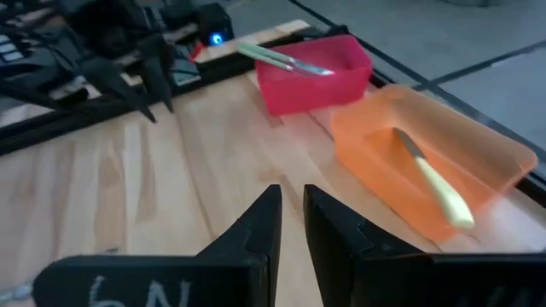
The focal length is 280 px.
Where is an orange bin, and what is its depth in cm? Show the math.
Pixel: (482, 161)
Edges: (369, 97), (488, 203)
Size in the image = √((488 − 369)² + (203 − 97)²) = 159 px
Real size ≈ 18.6 cm
Distance = focal length × real size / size in the image = 280 × 18.6 / 159 = 32.8 cm
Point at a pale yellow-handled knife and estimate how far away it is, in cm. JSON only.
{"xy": [454, 205], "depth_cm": 23.5}
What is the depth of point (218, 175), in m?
0.403
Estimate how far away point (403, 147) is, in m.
0.392
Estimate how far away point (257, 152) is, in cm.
42.7
